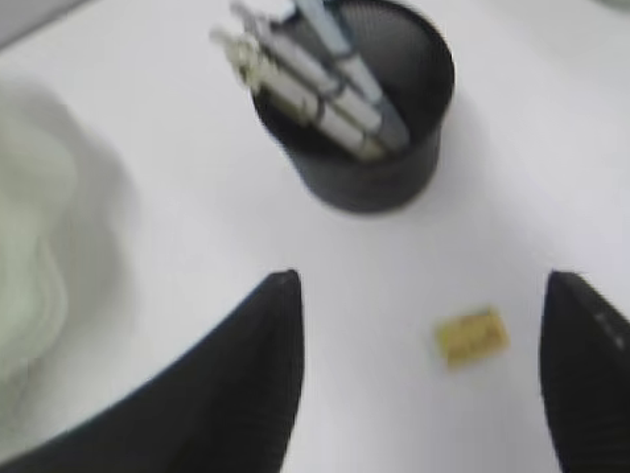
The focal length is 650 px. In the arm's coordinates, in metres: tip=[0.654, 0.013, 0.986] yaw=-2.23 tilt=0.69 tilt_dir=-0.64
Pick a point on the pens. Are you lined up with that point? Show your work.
Pens: pixel (315, 69)
Spot straight below the gripper: (417, 350)
Offset right in the image: about -0.042 m
Offset up in the image: about 0.103 m
Image right, in the arm's axes = (cos(yaw), sin(yaw)) = (cos(-2.23), sin(-2.23)) = (-0.612, -0.790)
Image up, in the arm's axes = (-sin(yaw), cos(yaw)) = (0.790, -0.612)
Move = offset right * image right + offset up * image up = -0.042 * (-0.612, -0.790) + 0.103 * (0.790, -0.612) = (0.107, -0.030) m
New position = tip + move = (0.654, 0.013) + (0.107, -0.030) = (0.761, -0.017) m
Distance to move = sqrt(0.107^2 + (-0.030)^2) = 0.111 m
Lined up (within 0.02 m)? 0.111 >= 0.02, so no
